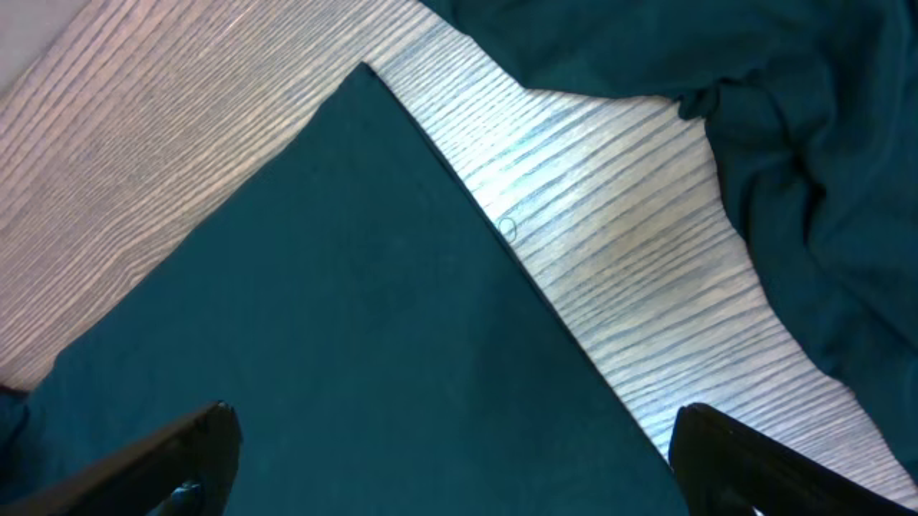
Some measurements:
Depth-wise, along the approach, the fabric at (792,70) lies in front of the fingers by 16.4 cm.
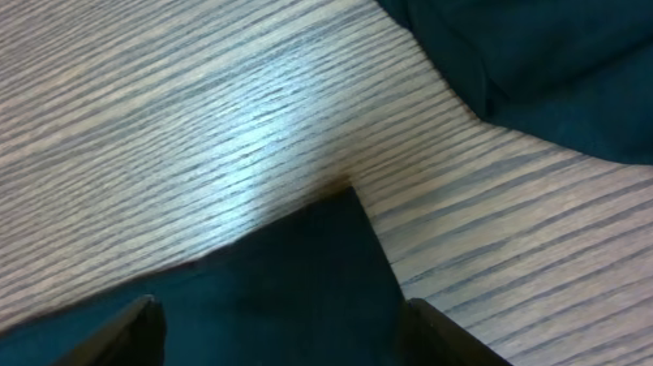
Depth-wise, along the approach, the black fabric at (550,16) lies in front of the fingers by 10.2 cm.
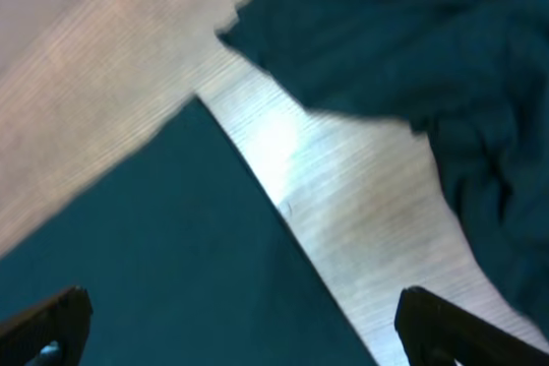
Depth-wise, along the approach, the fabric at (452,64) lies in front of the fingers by 18.6 cm.
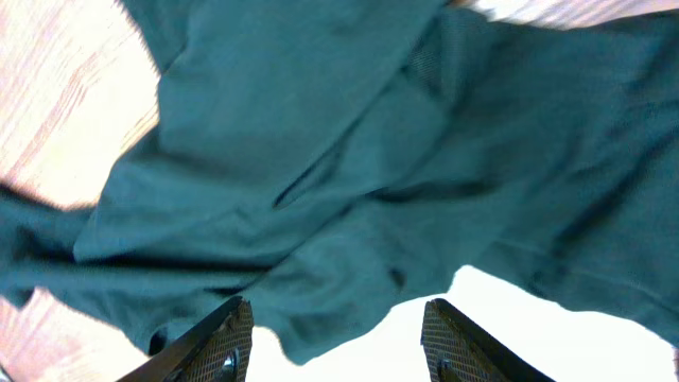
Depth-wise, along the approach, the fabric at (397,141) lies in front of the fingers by 10.1 cm.
